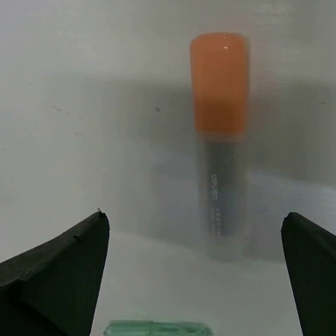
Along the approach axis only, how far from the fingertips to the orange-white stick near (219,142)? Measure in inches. 1.3 in in the pointing direction.
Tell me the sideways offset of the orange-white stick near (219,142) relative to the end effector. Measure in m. 0.012 m to the right or so.
